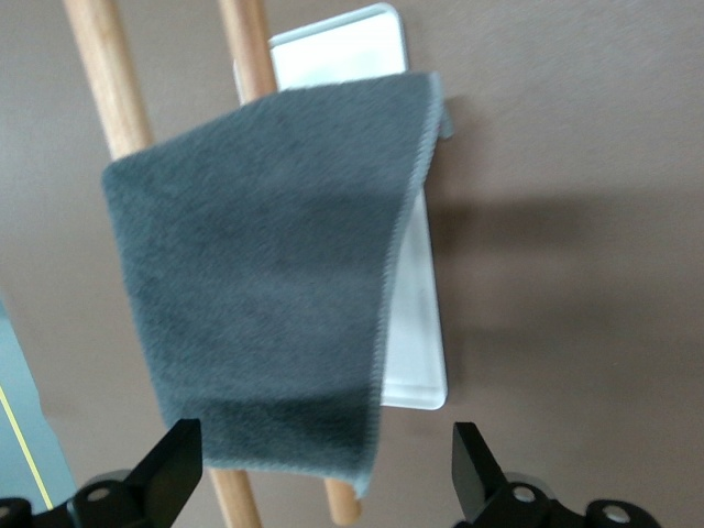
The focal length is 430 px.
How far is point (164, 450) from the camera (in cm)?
12.6
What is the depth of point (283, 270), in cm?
15.8
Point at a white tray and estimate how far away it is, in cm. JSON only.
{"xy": [418, 331], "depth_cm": 27.1}
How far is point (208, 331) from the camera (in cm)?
15.8
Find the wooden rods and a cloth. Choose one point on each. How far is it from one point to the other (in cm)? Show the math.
Wooden rods: pixel (105, 77), depth ≈ 14.3 cm
Cloth: pixel (265, 265), depth ≈ 15.7 cm
Difference in the image plane ≈ 8.2 cm
Depth difference = 15.7 - 14.3 = 1.4 cm
Total distance = √(difference in the image plane² + depth difference²) = √(8.2² + 1.4²) = 8.3 cm
